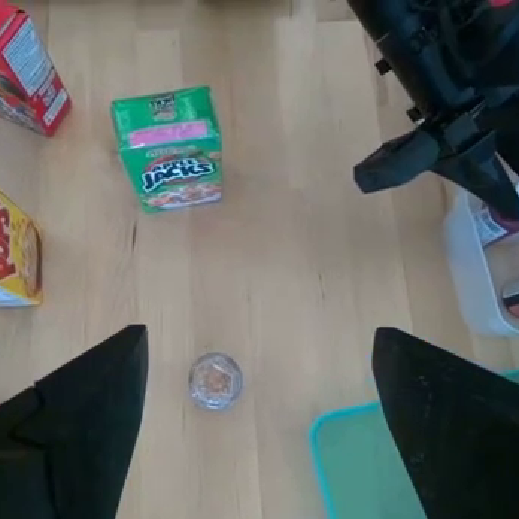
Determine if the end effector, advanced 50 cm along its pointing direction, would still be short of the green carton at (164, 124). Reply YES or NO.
NO
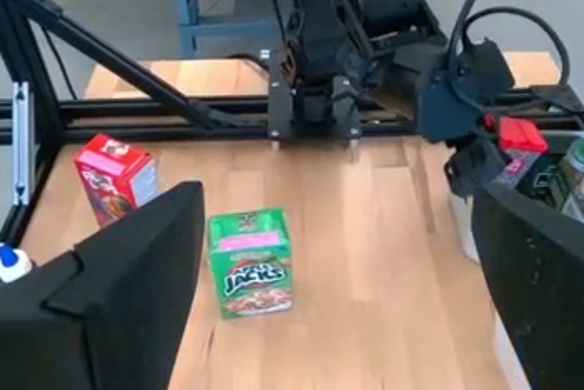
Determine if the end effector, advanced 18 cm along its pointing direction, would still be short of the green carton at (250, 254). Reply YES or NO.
YES
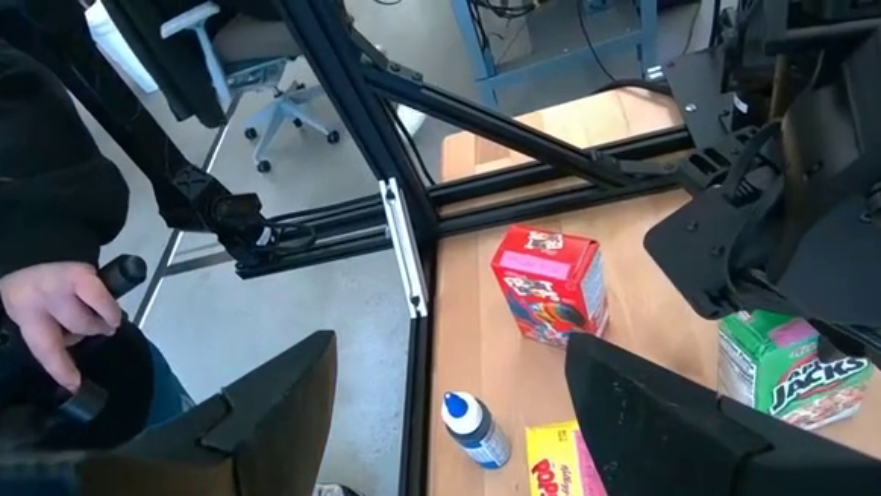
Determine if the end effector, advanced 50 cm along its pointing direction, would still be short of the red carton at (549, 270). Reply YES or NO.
NO
